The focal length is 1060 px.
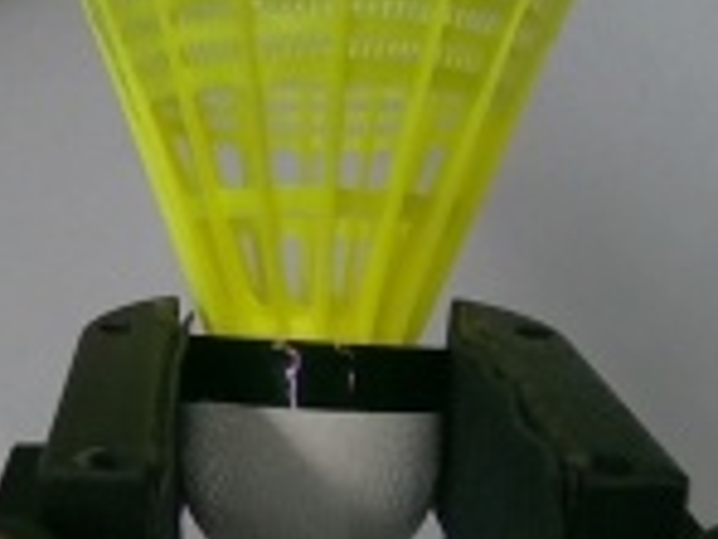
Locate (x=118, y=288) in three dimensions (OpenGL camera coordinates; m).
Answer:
(-0.052, -0.004, -0.225)

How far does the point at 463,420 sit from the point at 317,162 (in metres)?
0.025

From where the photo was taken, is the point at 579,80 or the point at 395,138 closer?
the point at 395,138

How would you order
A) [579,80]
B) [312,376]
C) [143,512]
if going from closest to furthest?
[143,512], [312,376], [579,80]

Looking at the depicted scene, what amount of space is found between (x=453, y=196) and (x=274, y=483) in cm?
2.9

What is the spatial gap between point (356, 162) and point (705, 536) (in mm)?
38

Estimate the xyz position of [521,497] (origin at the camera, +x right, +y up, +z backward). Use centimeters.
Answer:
(1.2, -1.7, -8.0)

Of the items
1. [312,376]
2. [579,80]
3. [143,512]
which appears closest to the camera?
[143,512]

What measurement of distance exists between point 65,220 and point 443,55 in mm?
162

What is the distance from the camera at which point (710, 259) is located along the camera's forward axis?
0.225m

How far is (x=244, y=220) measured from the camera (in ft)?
0.291

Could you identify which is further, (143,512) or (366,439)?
(366,439)

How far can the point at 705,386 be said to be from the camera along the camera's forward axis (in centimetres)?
21.4

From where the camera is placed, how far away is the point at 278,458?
0.091 m

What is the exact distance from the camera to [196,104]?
3.38 inches

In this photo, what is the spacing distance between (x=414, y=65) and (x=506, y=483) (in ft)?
0.110

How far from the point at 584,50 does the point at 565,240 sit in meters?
0.047

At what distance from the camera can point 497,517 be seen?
0.084m

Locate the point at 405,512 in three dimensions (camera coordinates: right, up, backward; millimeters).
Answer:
(4, -21, -93)

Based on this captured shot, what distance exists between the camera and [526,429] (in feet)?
0.264

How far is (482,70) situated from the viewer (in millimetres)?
88

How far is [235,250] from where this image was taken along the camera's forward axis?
0.090 m
